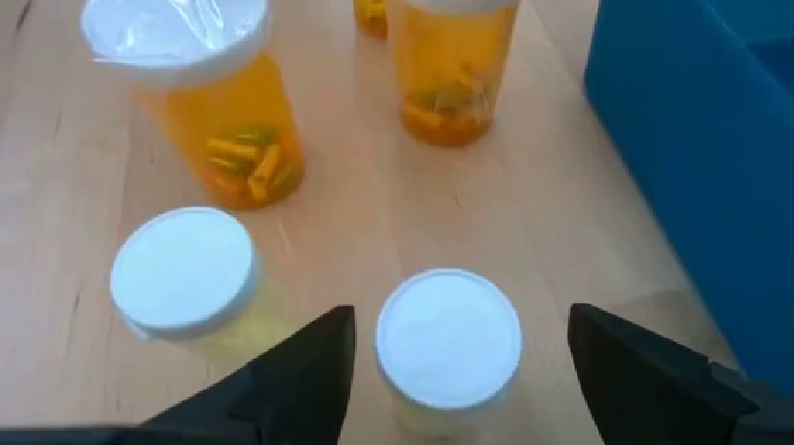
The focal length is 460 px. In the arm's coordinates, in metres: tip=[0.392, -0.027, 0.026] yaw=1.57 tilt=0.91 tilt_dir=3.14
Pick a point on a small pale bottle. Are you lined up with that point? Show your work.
Small pale bottle: pixel (447, 342)
Going straight down, the gripper lands at: (473, 329)
Offset right in the image ≈ -0.008 m
Offset up in the image ≈ -0.013 m
Image right, in the arm's axes = (cos(yaw), sin(yaw)) = (cos(1.57), sin(1.57)) = (0.001, 1.000)
Image up, in the arm's axes = (-sin(yaw), cos(yaw)) = (-1.000, 0.001)
Move = offset right * image right + offset up * image up = -0.008 * (0.001, 1.000) + (-0.013) * (-1.000, 0.001) = (0.013, -0.008) m
New position = tip + move = (0.392, -0.027) + (0.013, -0.008) = (0.405, -0.035) m
Distance to move = sqrt(0.013^2 + (-0.008)^2) = 0.015 m
Lined up (within 0.02 m)? 0.015 < 0.02, so yes
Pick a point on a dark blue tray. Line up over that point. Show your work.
Dark blue tray: pixel (712, 152)
Going straight down, the gripper lands at: (473, 329)
Offset right in the image ≈ 0.071 m
Offset up in the image ≈ 0.052 m
Image right, in the arm's axes = (cos(yaw), sin(yaw)) = (cos(1.57), sin(1.57)) = (0.001, 1.000)
Image up, in the arm's axes = (-sin(yaw), cos(yaw)) = (-1.000, 0.001)
Move = offset right * image right + offset up * image up = 0.071 * (0.001, 1.000) + 0.052 * (-1.000, 0.001) = (-0.052, 0.071) m
New position = tip + move = (0.392, -0.027) + (-0.052, 0.071) = (0.340, 0.044) m
Distance to move = sqrt((-0.052)^2 + 0.071^2) = 0.088 m
Already lined up (within 0.02 m)? 0.088 >= 0.02, so no
